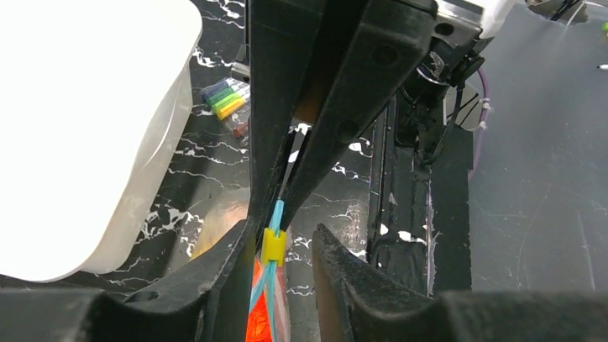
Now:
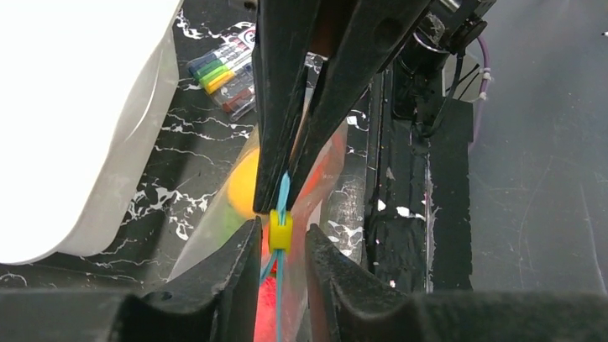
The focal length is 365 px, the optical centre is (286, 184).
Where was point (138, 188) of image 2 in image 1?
[152, 209]
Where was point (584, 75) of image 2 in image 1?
[580, 106]
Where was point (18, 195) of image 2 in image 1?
[45, 216]
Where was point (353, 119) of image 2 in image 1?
[358, 146]
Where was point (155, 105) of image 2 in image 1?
[171, 130]
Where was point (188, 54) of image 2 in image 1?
[201, 81]
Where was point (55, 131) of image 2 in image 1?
[81, 157]
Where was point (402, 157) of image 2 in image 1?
[404, 183]
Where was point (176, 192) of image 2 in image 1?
[187, 214]
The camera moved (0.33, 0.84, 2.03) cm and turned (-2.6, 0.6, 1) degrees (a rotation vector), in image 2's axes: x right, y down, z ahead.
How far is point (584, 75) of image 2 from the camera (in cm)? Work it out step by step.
Match in image 1: (580, 106)
Lens distortion: small
With the camera's turn undone = (580, 106) rotated by (2.6, -0.6, -1) degrees = (575, 84)
Shift in x = 575 - 584 = -9 px, too small to triangulate
Depth ≈ 54.9 cm
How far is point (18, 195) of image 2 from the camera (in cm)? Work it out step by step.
Match in image 1: (45, 216)
Lens distortion: small
With the camera's turn undone = (45, 216) rotated by (2.6, -0.6, -1) degrees = (41, 204)
Shift in x = 41 - 18 = 23 px
Pixels from centre = 41 - 286 = -245 px
Depth = (focal length * move right - pixels from centre * move ahead) / shift = (365 * 0.33 - (-245) * 2.03) / 23 = (120.45 - (-497.35)) / 23 = 617.8 / 23 = 26.9 cm
